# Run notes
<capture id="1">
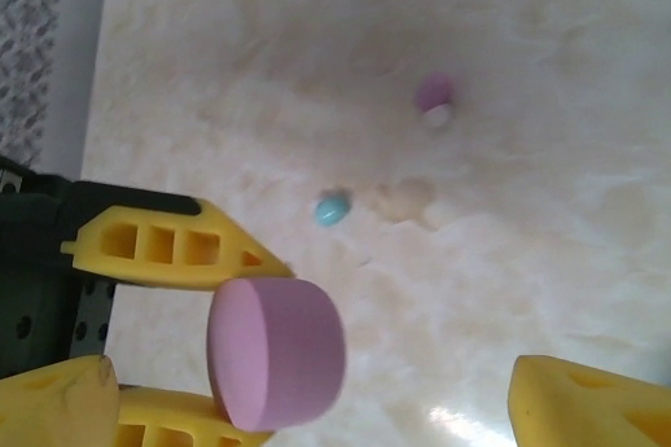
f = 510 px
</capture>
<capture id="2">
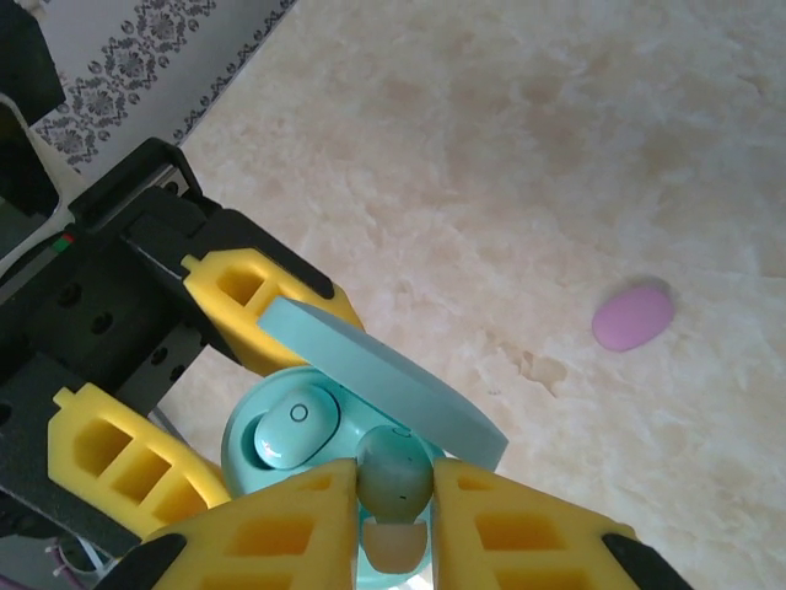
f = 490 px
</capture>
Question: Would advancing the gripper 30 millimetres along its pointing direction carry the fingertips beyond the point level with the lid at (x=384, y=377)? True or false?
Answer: true

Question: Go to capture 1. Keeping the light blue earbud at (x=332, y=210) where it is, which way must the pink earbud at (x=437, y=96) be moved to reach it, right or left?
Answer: left

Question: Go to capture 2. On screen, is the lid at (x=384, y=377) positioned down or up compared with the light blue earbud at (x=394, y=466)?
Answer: up

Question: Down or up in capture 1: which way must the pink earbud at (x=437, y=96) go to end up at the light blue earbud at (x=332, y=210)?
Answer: down

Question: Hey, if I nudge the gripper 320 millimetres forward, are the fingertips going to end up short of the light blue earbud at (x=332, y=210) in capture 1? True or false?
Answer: false

